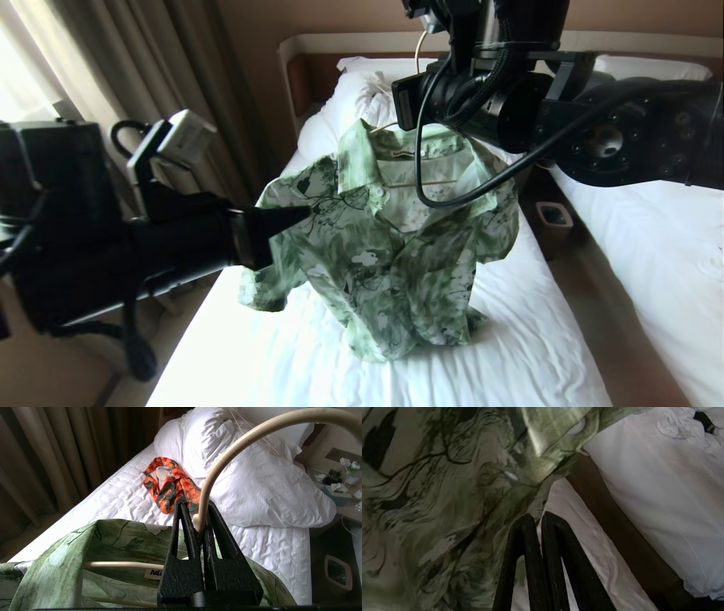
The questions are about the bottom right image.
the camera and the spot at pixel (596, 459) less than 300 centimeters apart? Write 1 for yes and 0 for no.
1
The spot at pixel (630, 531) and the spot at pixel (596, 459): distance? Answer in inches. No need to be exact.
15 inches
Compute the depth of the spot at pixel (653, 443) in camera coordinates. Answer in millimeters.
1386 millimeters
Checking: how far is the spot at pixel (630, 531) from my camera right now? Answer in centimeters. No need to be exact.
165 centimeters
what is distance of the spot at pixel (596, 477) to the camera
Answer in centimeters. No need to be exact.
169 centimeters
